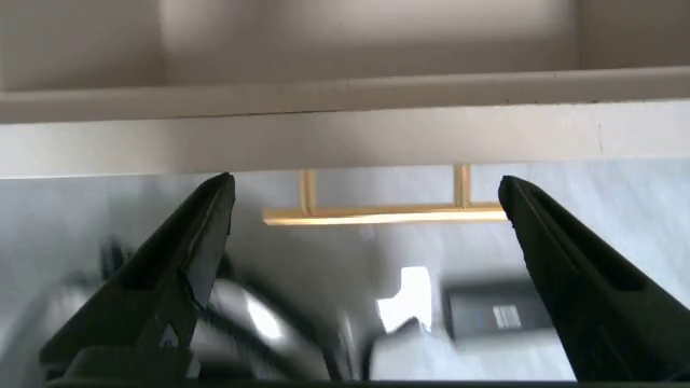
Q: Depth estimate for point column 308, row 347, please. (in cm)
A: Close to 47.4cm.
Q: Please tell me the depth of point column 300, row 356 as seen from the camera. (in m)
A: About 0.466m.
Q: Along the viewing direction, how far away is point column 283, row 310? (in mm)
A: The depth is 481mm.
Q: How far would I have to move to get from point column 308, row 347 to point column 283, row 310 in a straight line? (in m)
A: approx 0.060m
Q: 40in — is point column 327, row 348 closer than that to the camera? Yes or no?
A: Yes.
